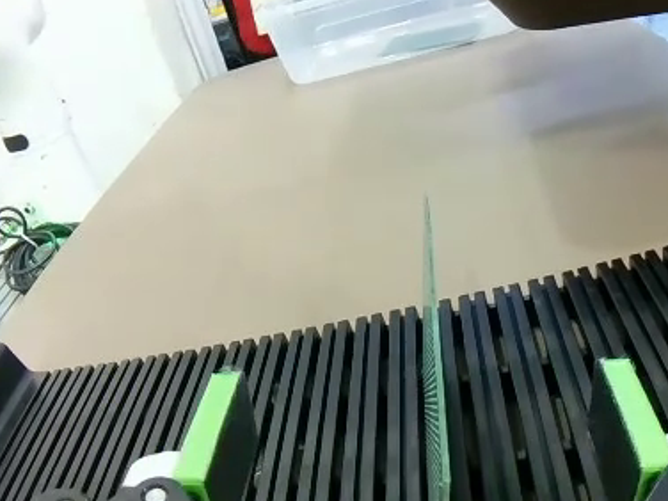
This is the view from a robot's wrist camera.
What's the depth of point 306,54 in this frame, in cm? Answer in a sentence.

The camera is separated from point 306,54 by 73.4 centimetres.

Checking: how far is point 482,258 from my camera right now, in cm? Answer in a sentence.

The camera is separated from point 482,258 by 32.1 centimetres.

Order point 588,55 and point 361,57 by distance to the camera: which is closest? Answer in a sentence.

In the comparison between point 588,55 and point 361,57, the closer to the camera is point 588,55.

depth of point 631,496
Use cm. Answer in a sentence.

Point 631,496 has a depth from the camera of 10.4 centimetres.

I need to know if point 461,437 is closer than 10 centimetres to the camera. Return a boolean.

false

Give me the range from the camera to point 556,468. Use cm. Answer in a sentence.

Point 556,468 lies at roughly 19.1 centimetres from the camera.

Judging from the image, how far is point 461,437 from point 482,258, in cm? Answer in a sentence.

Point 482,258 lies at a distance from point 461,437 of about 12.2 centimetres.

